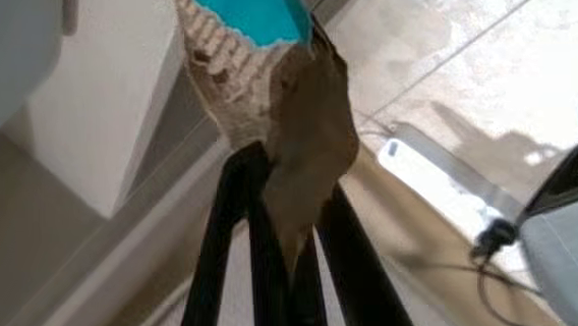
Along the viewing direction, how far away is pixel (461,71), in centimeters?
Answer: 80.9
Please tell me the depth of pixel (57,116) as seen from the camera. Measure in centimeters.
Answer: 32.5
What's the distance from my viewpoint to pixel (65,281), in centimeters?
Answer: 43.1
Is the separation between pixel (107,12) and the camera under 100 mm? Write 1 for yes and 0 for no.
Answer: 0
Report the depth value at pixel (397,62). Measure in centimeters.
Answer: 87.1
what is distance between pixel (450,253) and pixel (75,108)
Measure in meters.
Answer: 0.899
